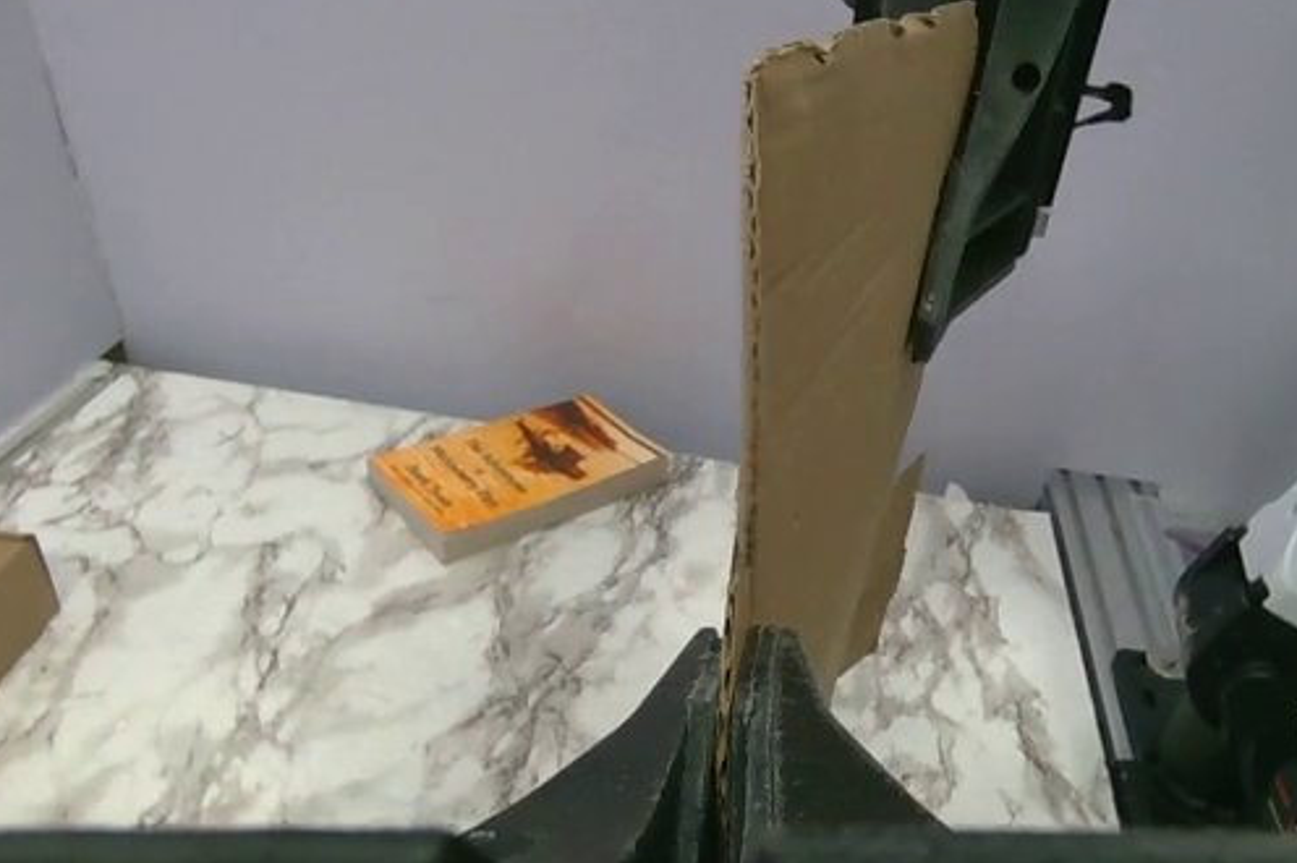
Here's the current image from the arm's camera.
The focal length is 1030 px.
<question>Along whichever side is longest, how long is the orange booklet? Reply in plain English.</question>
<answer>Taking its longest dimension, the orange booklet measures about 17.7 centimeters.</answer>
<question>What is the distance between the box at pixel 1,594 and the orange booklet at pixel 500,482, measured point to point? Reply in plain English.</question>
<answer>The direct distance between the box at pixel 1,594 and the orange booklet at pixel 500,482 works out to 27.5 centimeters.</answer>
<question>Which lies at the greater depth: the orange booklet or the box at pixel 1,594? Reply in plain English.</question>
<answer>Of the orange booklet and the box at pixel 1,594, the one farther from the camera is the orange booklet.</answer>
